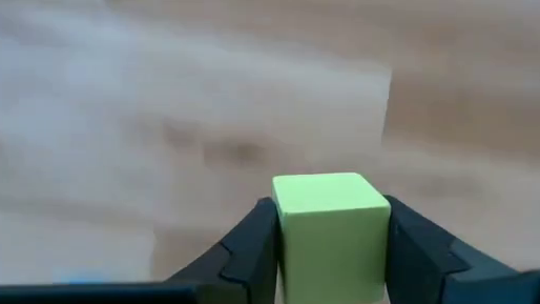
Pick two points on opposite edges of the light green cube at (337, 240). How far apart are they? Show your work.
Physical size ≈ 2.7 cm
Opposite edges: (283, 244), (386, 238)
Apparent size = √((386 - 283)² + (244 - 238)²) = 103 px
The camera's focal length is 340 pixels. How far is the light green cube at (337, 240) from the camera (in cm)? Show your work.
Depth = focal length · physical size / apparent size = 340 · 2.7 / 103 = 8.9 cm
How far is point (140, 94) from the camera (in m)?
0.160
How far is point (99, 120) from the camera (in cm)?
15.9
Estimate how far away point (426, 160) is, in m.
0.174
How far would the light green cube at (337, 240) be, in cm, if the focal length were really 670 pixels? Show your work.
Depth = focal length · physical size / apparent size = 670 · 2.7 / 103 = 17.6 cm
